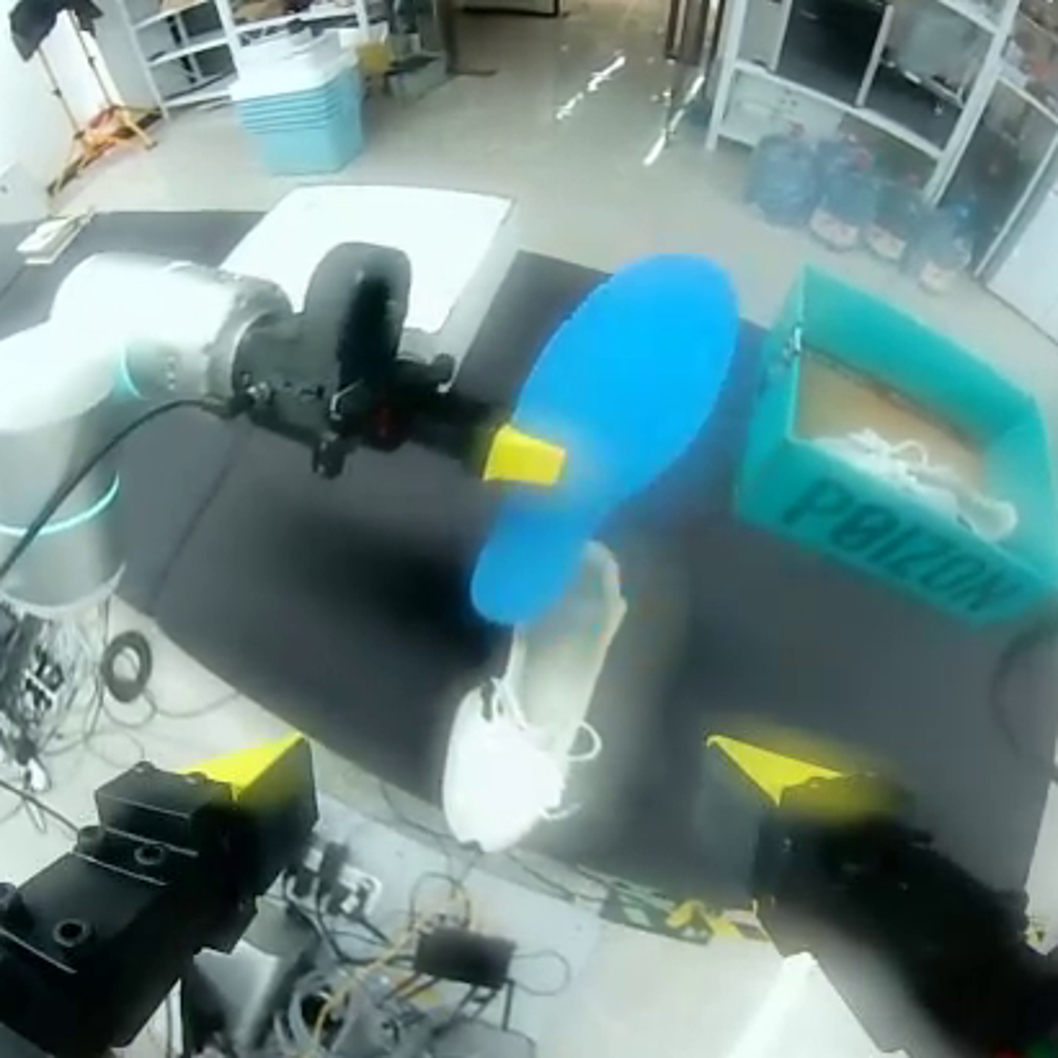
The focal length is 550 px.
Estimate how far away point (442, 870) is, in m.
0.996
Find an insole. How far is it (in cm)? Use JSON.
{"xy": [597, 424], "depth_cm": 26.6}
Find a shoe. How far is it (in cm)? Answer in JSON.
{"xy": [530, 710], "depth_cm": 43.5}
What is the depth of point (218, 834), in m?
0.070
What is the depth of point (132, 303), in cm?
25.4
